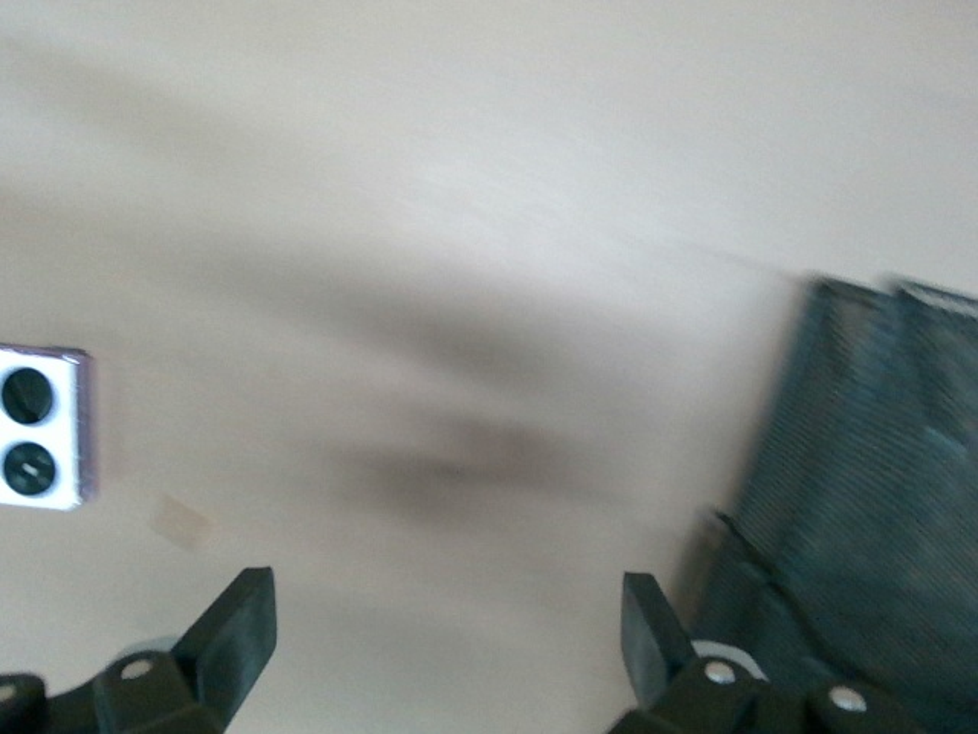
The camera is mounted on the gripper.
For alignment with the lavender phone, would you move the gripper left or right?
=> left
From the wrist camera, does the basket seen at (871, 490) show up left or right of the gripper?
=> right
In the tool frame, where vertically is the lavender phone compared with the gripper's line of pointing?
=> up: 0.4 inches
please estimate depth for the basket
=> about 8.3 inches
